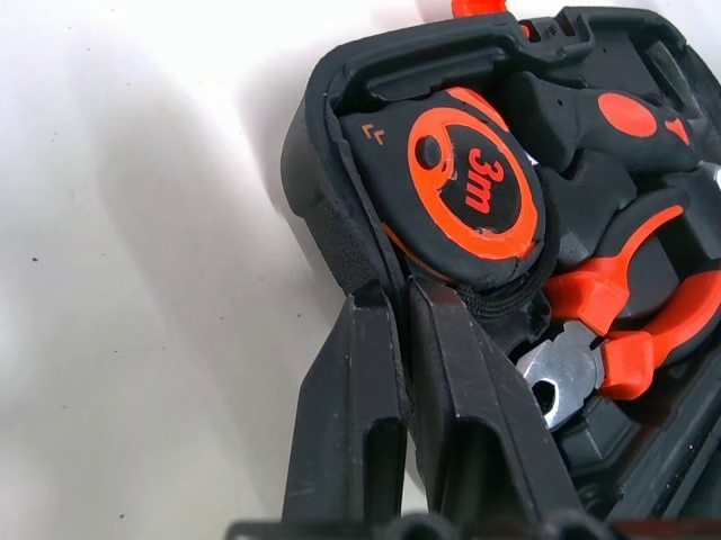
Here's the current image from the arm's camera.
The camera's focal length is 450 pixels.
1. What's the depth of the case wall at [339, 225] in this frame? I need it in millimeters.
102 mm
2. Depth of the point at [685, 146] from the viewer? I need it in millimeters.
165 mm
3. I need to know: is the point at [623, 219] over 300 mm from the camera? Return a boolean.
false
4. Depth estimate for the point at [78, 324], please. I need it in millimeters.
112 mm
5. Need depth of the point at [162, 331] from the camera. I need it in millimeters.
119 mm
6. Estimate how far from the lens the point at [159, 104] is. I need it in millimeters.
138 mm
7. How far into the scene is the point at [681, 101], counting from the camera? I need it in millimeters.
192 mm
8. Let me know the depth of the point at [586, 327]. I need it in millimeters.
125 mm
